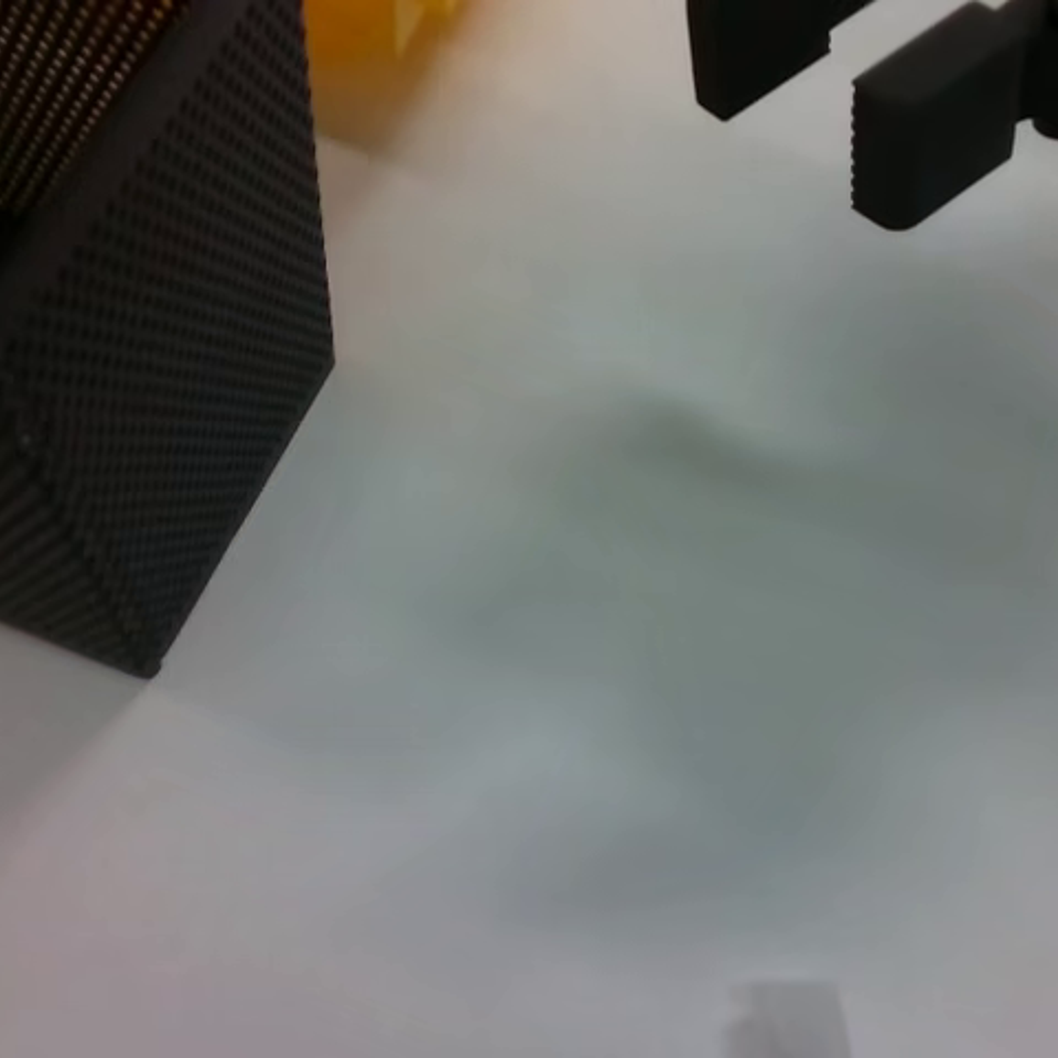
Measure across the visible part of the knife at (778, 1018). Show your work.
Real size ≈ 1.8 cm
Edges: (732, 1018), (845, 1018)
Apparent size = 845 − 732 = 113 px
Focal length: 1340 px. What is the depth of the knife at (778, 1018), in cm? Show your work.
Distance from the camera = focal length × real size ÷ apparent size = 1340 × 1.8 ÷ 113 = 21.3 cm
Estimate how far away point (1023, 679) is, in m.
0.247
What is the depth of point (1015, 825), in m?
0.235
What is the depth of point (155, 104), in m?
0.150
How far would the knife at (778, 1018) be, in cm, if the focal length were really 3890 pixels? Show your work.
Distance from the camera = focal length × real size ÷ apparent size = 3890 × 1.8 ÷ 113 = 62.0 cm
